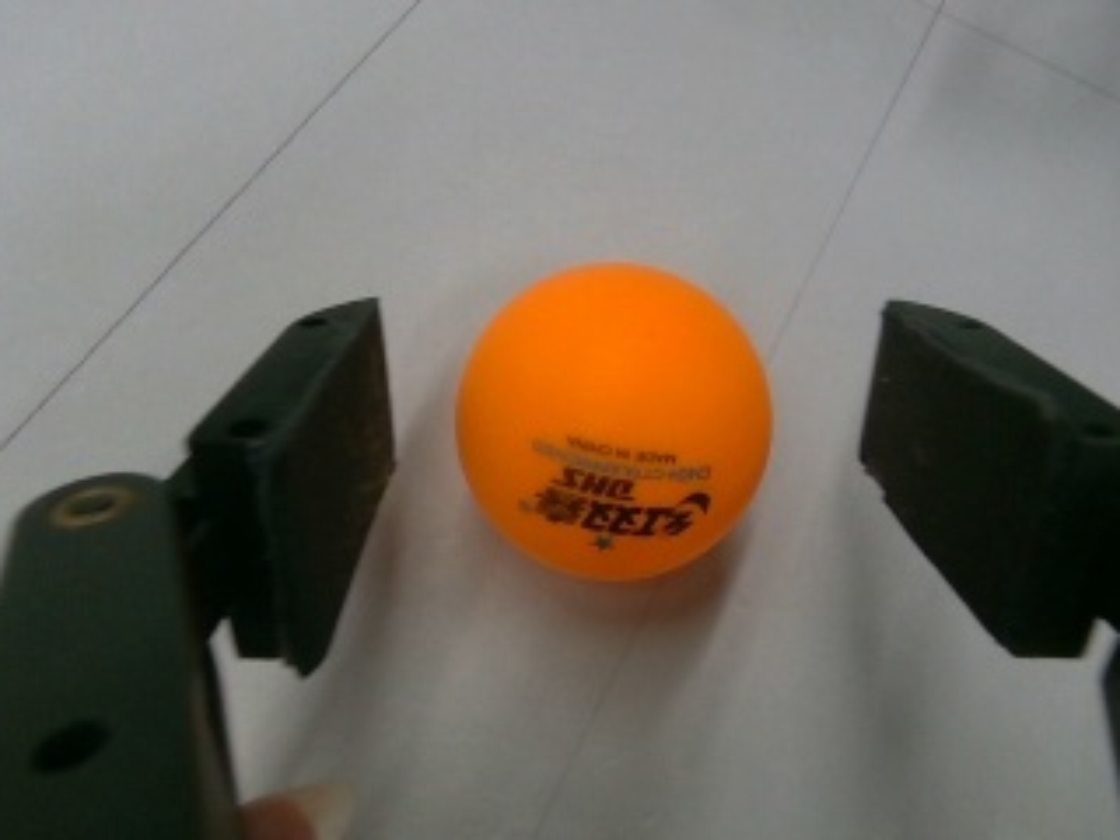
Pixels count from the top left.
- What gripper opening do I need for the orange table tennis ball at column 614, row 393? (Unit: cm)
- 3.6cm
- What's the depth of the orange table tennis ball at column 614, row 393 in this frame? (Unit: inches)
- 3.2in
